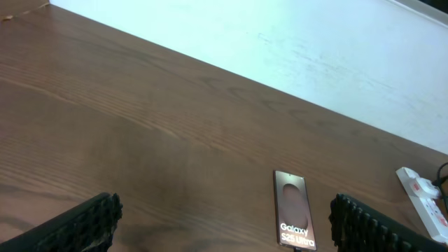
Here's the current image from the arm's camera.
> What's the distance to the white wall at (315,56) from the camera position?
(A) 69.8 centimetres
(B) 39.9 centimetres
A
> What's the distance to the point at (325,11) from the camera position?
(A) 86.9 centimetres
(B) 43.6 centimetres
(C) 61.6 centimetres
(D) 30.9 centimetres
C
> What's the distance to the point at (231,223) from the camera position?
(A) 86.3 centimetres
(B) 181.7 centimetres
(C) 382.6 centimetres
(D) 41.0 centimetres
D
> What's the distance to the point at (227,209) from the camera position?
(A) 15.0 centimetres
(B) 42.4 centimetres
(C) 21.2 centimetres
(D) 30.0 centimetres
B
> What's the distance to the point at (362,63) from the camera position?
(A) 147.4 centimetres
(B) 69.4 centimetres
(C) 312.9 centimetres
B
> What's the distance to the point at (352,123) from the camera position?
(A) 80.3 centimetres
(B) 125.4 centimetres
A
